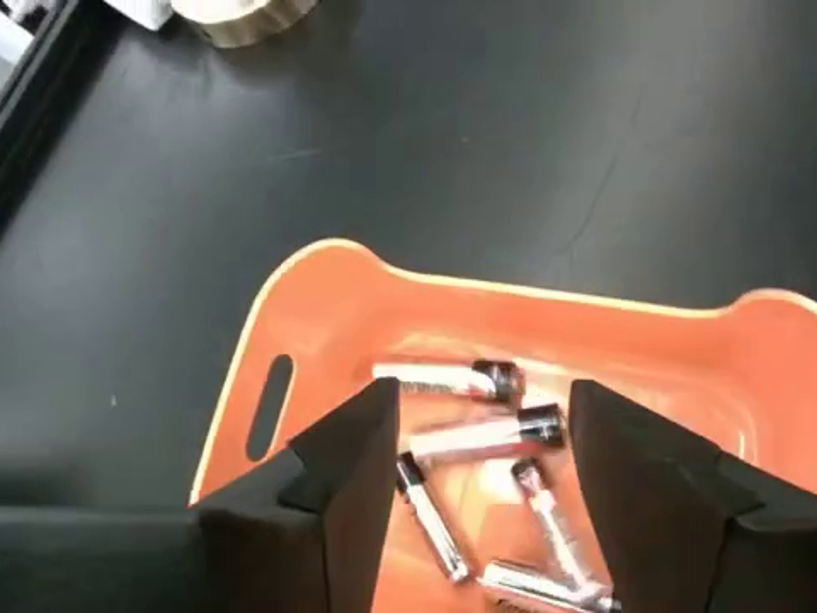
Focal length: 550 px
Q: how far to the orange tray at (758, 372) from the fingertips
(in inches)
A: roughly 3.6 inches
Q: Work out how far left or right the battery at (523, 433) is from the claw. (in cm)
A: Roughly 2.0 centimeters right.
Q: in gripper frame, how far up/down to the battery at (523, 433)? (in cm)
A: The gripper should go 4.9 centimeters down.
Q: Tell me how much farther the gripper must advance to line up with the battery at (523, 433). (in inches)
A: 2.7 inches from the fingertips.
